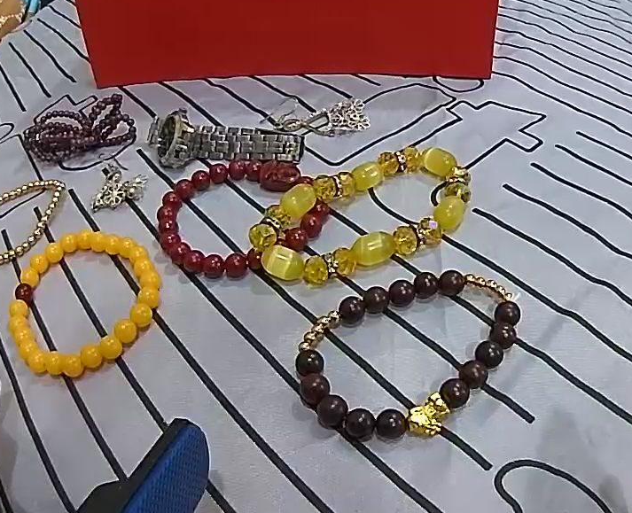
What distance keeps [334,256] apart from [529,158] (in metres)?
0.10

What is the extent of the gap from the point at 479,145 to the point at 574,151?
0.04 meters

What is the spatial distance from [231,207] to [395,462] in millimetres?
117

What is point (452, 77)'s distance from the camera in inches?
10.40

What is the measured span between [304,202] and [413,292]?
52 millimetres

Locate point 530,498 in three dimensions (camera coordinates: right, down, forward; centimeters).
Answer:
(5.0, 6.0, 11.8)

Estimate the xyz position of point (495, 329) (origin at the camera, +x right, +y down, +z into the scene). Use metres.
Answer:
(0.051, 0.021, 0.150)

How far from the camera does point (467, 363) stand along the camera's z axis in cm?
14.3

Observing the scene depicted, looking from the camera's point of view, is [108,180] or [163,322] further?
[108,180]

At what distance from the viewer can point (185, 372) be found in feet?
0.52

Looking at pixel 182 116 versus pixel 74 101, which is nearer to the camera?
pixel 182 116

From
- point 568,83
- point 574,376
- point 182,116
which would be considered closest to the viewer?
point 574,376

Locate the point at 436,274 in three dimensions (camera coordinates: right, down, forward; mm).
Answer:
(39, 6, 174)

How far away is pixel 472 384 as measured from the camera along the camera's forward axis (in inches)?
5.50

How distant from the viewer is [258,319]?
170 millimetres

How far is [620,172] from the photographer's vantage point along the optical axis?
198 mm

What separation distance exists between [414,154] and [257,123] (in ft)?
0.26

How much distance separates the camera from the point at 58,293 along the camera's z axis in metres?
0.19

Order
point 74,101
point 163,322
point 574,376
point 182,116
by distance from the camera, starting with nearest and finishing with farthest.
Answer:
point 574,376 → point 163,322 → point 182,116 → point 74,101

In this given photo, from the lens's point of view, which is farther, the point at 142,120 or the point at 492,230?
the point at 142,120

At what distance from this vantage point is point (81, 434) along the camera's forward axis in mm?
146

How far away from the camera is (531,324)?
15.4cm

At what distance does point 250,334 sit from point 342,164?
0.285 ft
